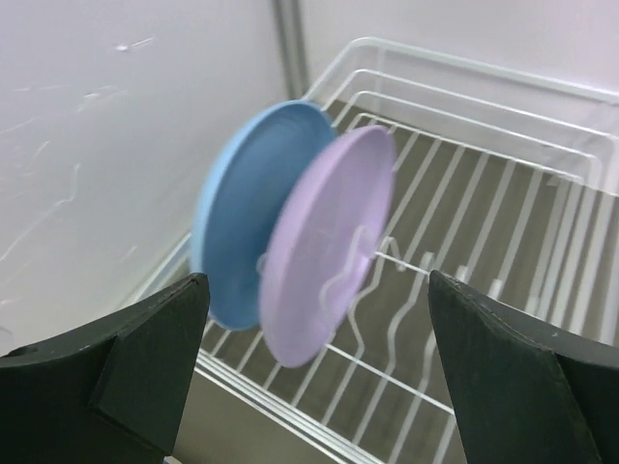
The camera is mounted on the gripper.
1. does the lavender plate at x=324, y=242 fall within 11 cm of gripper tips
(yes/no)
No
